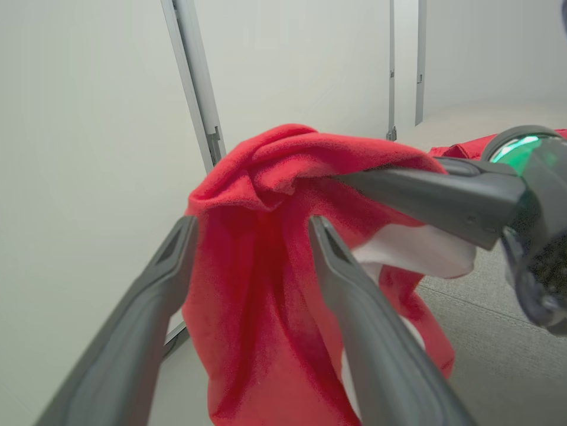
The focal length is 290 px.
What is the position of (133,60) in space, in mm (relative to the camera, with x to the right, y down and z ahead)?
(-276, -283, 499)

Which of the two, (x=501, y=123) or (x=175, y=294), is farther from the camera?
(x=501, y=123)

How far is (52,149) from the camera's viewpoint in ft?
1.403

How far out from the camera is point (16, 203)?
40.4 cm

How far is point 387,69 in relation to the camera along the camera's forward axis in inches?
50.83

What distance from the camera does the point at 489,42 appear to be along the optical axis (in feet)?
3.594

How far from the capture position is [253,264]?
0.464 ft

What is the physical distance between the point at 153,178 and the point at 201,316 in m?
0.514

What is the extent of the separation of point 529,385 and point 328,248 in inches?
14.25

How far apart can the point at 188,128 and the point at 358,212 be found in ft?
1.872

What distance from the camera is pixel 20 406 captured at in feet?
1.490

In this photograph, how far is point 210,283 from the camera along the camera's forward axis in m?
0.125

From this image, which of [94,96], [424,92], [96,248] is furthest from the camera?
[424,92]

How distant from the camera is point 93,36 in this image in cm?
44.0

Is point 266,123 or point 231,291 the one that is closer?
point 231,291

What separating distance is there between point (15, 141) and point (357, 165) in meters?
0.515

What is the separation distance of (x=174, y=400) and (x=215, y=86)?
2.325ft

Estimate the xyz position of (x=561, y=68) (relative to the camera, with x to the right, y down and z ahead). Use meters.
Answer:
(0.960, -0.498, 0.993)

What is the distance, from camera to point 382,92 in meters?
1.316

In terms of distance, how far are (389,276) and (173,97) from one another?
58.2 cm

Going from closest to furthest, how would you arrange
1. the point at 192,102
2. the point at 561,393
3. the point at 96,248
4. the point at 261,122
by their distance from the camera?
the point at 561,393, the point at 96,248, the point at 192,102, the point at 261,122

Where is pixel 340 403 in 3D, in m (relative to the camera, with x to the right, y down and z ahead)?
(0.027, 0.090, 0.139)
